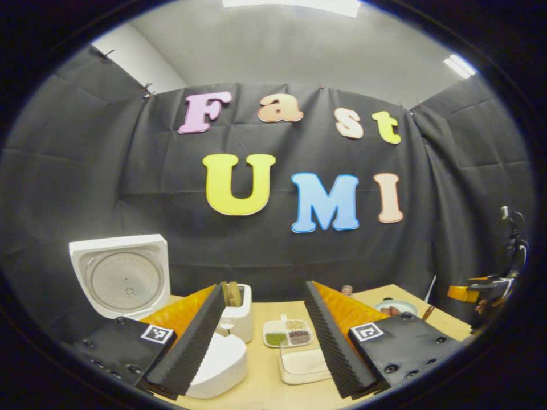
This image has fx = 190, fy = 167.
Looking from the camera, how much further away is point column 260, row 324 than point column 151, row 323 in inches?
19.2 in

Need depth of point column 116, row 233 from the camera. In inches, please.
26.6 in

Does point column 388, row 255 or point column 174, row 323 sit farther from the camera?
point column 388, row 255

Work out how far point column 195, row 217 is from the camera's viewpoint. In inches, please.
31.4 in

How far into the scene is point column 372, row 258, counting from the camera in inches?
33.6 in

